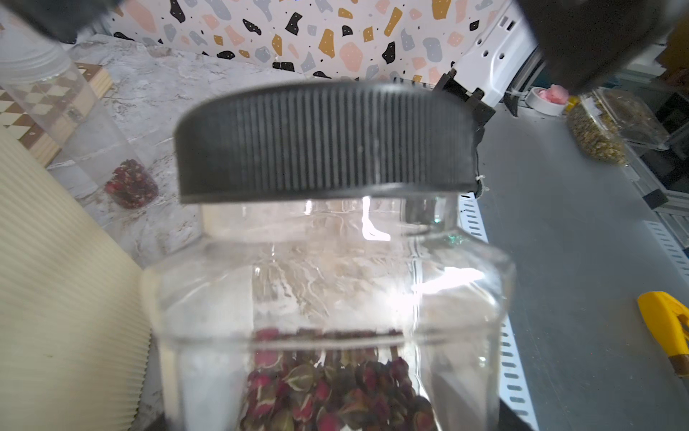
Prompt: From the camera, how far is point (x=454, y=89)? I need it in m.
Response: 0.333 metres

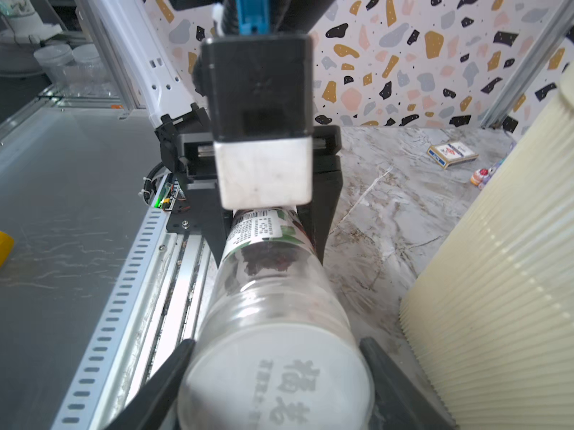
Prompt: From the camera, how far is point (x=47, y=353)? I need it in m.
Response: 0.288 metres

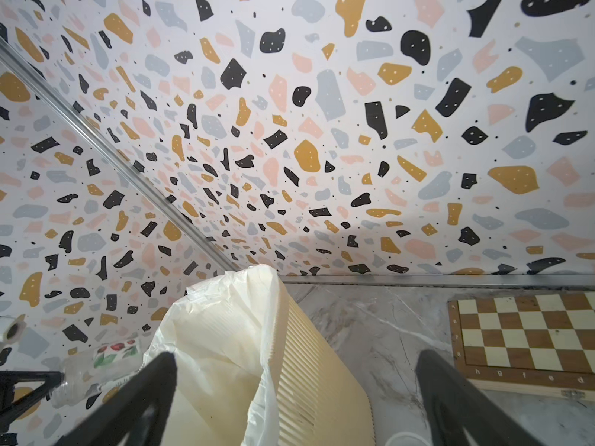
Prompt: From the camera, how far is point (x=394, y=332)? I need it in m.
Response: 0.497 metres

